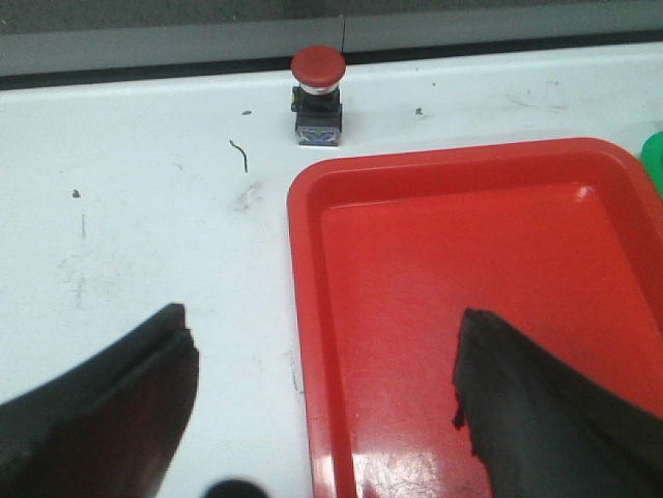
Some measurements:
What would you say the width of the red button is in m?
0.038 metres
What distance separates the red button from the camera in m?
0.355 metres
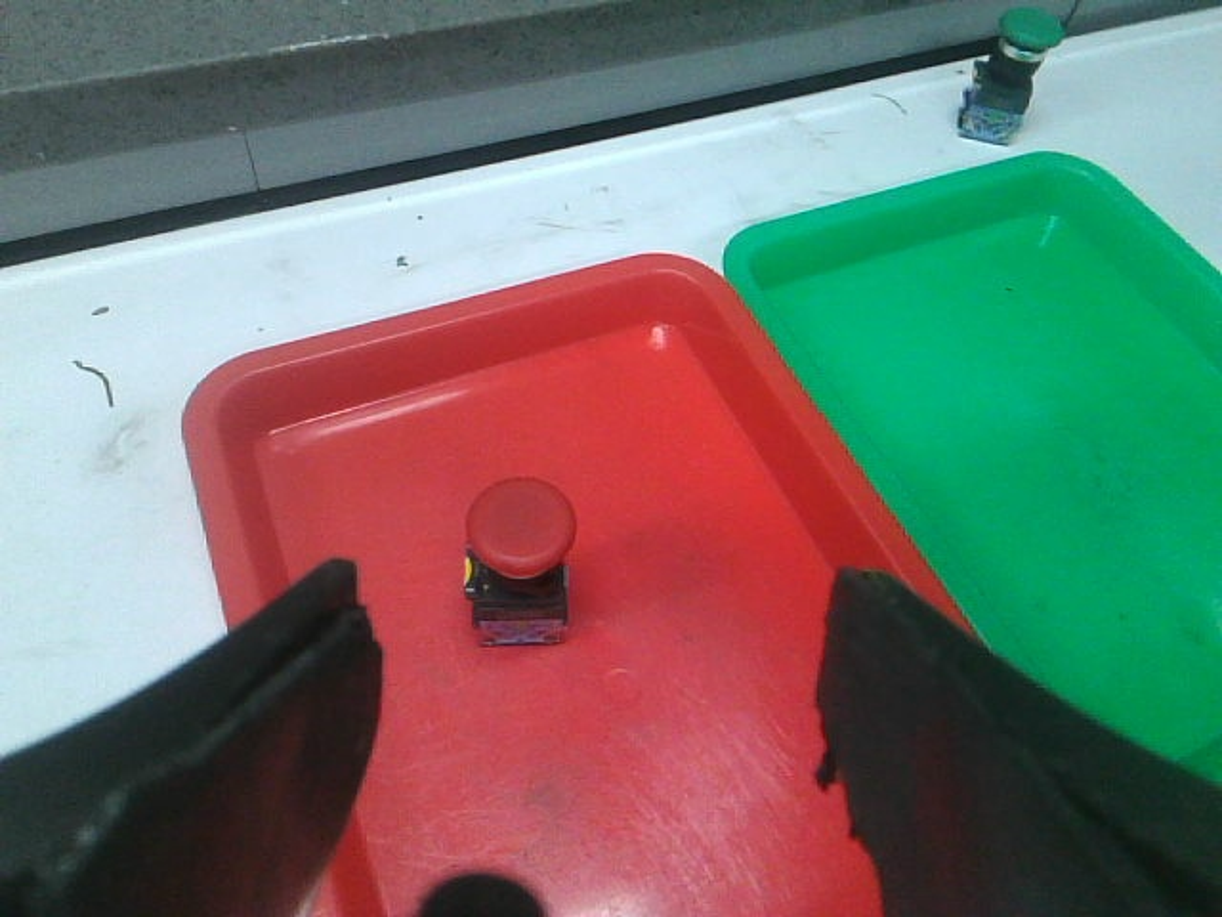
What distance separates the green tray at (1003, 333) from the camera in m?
0.507 metres
